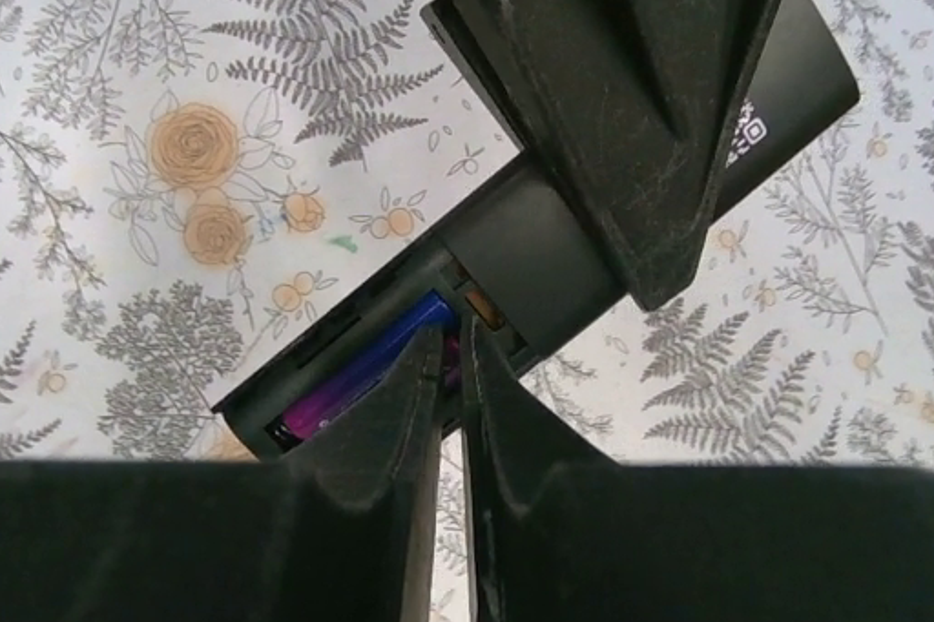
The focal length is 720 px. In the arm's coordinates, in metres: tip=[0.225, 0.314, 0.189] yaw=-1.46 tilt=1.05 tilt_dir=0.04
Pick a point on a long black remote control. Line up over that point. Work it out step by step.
Long black remote control: pixel (535, 252)
Going straight down, the gripper lands at: (451, 340)
Error right in the image ≈ 0.016 m
Error up in the image ≈ 0.017 m
Image right, in the arm's axes = (cos(yaw), sin(yaw)) = (cos(-1.46), sin(-1.46)) = (0.111, -0.994)
Image up, in the arm's axes = (-sin(yaw), cos(yaw)) = (0.994, 0.111)
Move = error right · image right + error up · image up = 0.016 · (0.111, -0.994) + 0.017 · (0.994, 0.111) = (0.019, -0.014) m
Target = tip + move = (0.225, 0.314) + (0.019, -0.014) = (0.244, 0.300) m
Length of the move = √(0.019² + (-0.014)²) = 0.024 m
Lined up before moving (within 0.02 m)? 0.024 ≥ 0.02, so no
